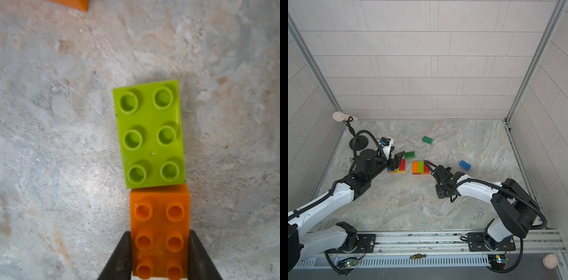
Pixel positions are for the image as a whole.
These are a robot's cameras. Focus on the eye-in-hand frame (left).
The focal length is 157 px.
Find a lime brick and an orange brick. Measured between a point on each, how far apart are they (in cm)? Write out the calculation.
Lime brick: at (149, 132), depth ≈ 7.6 cm
Orange brick: at (158, 218), depth ≈ 8.1 cm
Difference across the image ≈ 4.1 cm
Depth difference = 8.1 − 7.6 = 0.5 cm
Straight-line distance = √(difference across the image² + depth difference²) = √(4.1² + 0.5²) = 4.1 cm
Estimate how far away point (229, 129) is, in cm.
9.5
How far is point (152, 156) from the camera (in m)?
0.08
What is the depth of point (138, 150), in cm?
7.8
